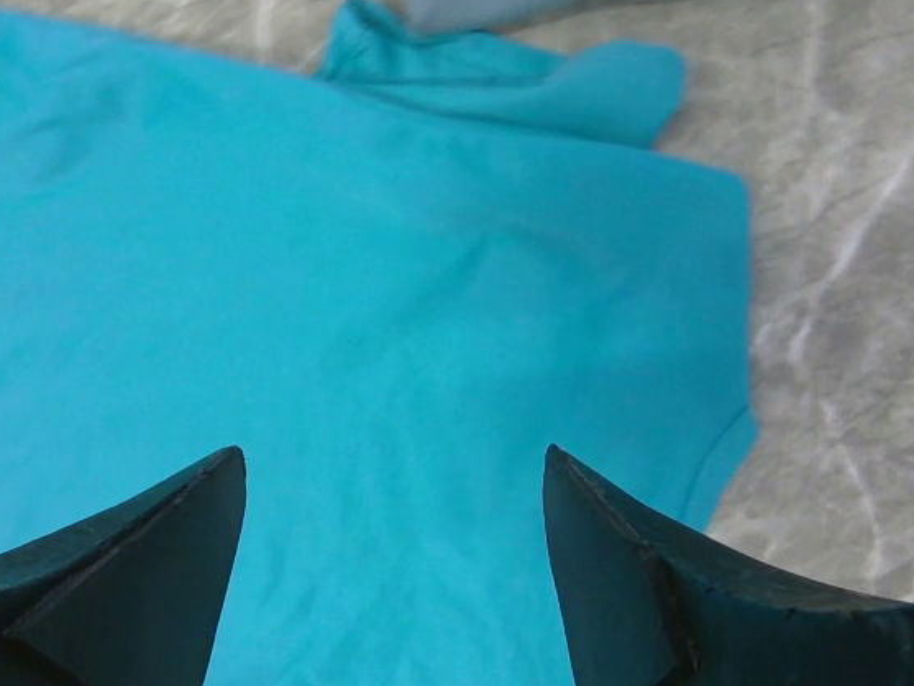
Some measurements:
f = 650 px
Q: Lateral offset, tool tip to the teal t-shirt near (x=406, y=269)?
A: Right: 0.1 centimeters.
Q: What distance separates the teal t-shirt from the camera?
A: 27.8 centimeters.
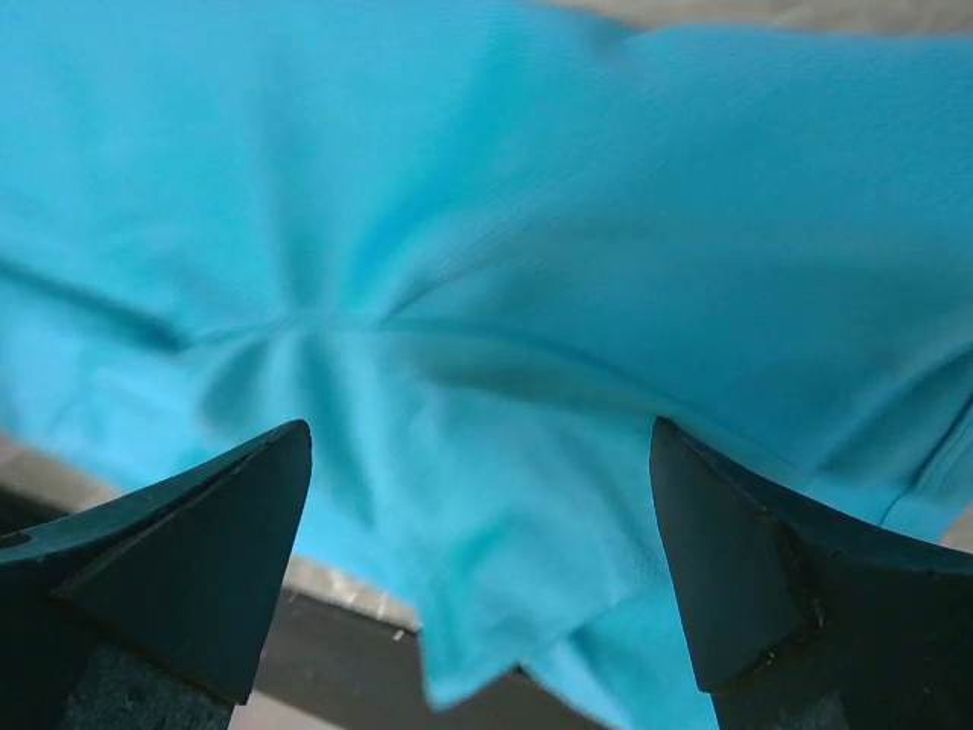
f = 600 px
Q: Lateral offset, tool tip to the teal cloth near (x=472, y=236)?
A: Left: 0.2 centimeters.
Q: What distance separates the teal cloth from the camera?
A: 15.6 centimeters.
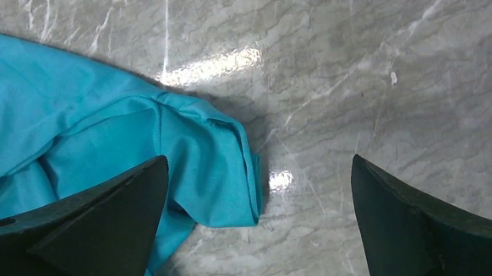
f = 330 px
Q: Lateral offset, tool tip to the cloth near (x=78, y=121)?
A: Left: 13.7 centimeters.
Q: What distance separates the cloth from the camera?
A: 24.4 centimeters.
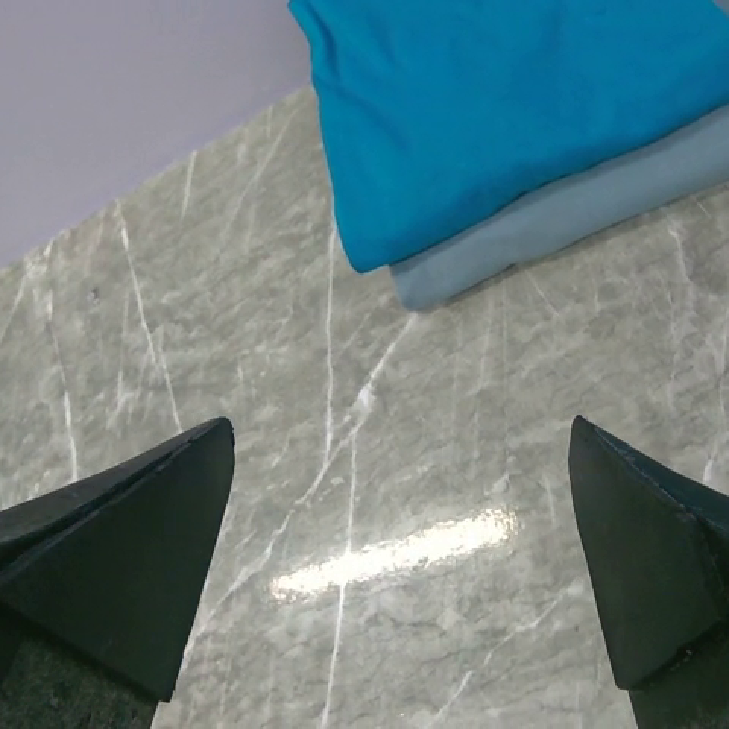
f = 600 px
Q: Lateral offset, tool tip to the cloth near (x=459, y=105)?
A: Right: 2.5 centimeters.
Q: What distance separates the cloth near (x=459, y=105) from the camera?
A: 32.5 centimeters.
